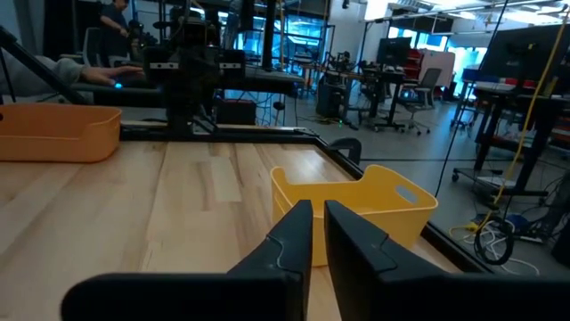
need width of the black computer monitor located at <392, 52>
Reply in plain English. Edge to edge, the black computer monitor located at <392, 52> spans 446 mm.
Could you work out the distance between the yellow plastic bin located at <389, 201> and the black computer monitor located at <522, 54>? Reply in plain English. A straight line from the yellow plastic bin located at <389, 201> to the black computer monitor located at <522, 54> would be 2137 mm long.
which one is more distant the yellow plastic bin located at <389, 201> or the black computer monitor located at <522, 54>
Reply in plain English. Depth comparison of the yellow plastic bin located at <389, 201> and the black computer monitor located at <522, 54>: the farther is the black computer monitor.
